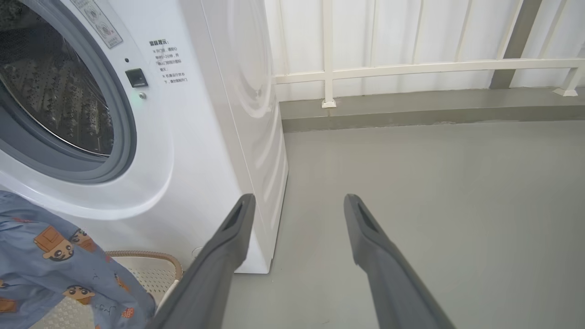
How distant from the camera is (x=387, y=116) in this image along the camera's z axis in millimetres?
1027

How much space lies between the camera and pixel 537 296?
40.4 centimetres

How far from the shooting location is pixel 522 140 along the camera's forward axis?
83.4 centimetres

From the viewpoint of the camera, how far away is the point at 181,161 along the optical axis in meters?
0.327

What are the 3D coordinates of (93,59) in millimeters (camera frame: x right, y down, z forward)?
(-240, -128, 263)

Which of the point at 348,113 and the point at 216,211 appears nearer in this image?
the point at 216,211

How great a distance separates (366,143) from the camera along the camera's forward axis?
0.948 metres

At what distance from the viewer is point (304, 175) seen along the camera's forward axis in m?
0.813

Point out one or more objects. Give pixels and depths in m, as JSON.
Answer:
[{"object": "basket", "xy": [151, 260], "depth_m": 0.449}, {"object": "white railing", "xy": [411, 68], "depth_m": 0.991}]

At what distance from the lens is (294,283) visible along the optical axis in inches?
19.41

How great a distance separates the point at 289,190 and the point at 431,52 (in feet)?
2.909

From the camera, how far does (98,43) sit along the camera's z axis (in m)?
0.253

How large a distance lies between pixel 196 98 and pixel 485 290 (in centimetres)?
62.1

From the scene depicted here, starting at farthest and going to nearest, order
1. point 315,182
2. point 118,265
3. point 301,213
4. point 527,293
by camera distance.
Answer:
point 315,182 → point 301,213 → point 527,293 → point 118,265

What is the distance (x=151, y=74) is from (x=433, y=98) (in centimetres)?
119.3

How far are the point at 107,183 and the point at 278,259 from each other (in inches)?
15.36

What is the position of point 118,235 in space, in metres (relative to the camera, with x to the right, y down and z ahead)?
(-0.359, 0.147, 0.456)

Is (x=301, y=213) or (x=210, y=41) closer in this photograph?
(x=210, y=41)
